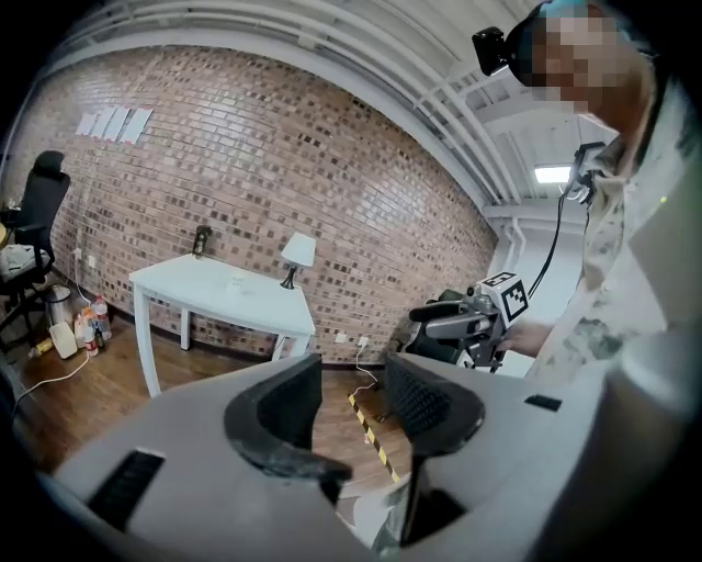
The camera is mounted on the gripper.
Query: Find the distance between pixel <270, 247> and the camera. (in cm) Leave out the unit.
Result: 107.5
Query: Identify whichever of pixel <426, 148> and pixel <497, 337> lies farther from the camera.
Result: pixel <426, 148>
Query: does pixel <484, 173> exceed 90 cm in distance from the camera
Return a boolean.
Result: true
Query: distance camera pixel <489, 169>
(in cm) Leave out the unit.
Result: 129.5
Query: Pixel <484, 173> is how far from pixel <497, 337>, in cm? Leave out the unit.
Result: 224.3
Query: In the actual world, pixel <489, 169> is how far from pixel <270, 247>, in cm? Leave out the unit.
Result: 229.6
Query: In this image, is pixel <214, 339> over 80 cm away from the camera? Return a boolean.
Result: true
